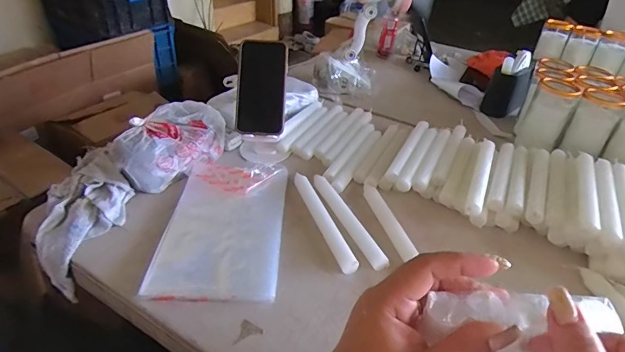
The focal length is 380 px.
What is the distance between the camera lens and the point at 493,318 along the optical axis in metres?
0.22

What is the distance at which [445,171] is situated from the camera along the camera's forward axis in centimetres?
62.7

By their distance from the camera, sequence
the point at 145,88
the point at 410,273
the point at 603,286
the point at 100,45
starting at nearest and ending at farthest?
the point at 410,273 < the point at 603,286 < the point at 100,45 < the point at 145,88

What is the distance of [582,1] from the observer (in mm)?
1408

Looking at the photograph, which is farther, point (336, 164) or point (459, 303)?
point (336, 164)

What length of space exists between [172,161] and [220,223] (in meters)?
0.15

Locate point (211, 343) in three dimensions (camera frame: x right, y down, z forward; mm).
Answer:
(-110, 182, 427)

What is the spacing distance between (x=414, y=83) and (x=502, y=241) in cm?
59.0

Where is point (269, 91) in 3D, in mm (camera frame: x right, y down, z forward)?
(-73, -146, 664)

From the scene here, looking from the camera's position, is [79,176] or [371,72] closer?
[79,176]

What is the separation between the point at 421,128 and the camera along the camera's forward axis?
0.74 metres

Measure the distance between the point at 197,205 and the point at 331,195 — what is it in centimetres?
20.3

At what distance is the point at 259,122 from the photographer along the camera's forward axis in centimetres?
67.2

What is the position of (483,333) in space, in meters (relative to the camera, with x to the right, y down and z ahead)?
(0.096, 0.088, 0.214)

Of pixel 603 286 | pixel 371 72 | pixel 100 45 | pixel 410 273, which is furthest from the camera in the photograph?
pixel 100 45

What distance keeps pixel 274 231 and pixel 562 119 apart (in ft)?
1.84

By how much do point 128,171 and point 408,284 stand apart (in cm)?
50.6

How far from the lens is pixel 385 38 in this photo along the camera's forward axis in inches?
46.28

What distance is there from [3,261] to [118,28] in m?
1.45

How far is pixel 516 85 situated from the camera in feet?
2.85

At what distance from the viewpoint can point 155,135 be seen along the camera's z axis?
627 millimetres

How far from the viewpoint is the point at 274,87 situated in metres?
0.67

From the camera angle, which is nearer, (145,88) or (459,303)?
(459,303)
